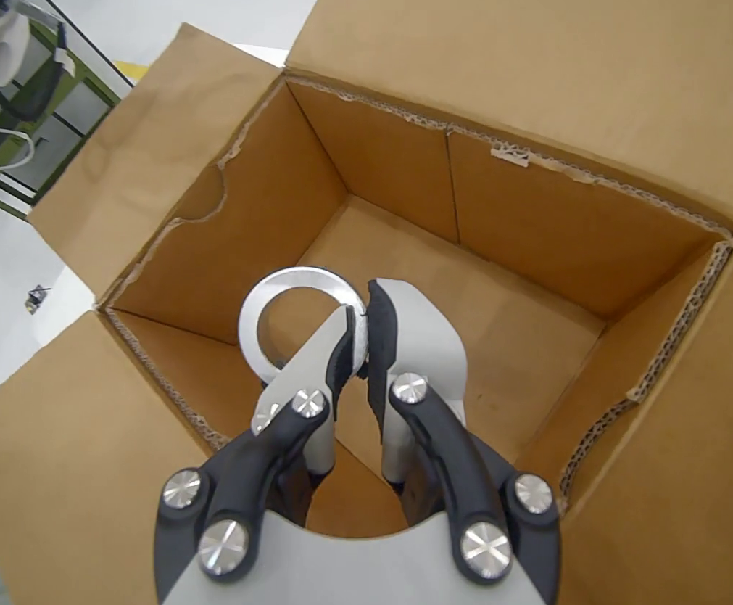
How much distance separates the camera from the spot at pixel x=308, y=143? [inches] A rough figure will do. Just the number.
12
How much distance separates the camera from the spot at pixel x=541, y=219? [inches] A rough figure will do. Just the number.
9
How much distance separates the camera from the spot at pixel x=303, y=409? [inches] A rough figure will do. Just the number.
3
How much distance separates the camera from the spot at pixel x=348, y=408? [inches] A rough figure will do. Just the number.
13
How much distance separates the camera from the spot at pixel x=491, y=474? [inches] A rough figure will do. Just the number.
3
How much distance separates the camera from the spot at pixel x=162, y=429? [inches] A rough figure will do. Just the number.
7
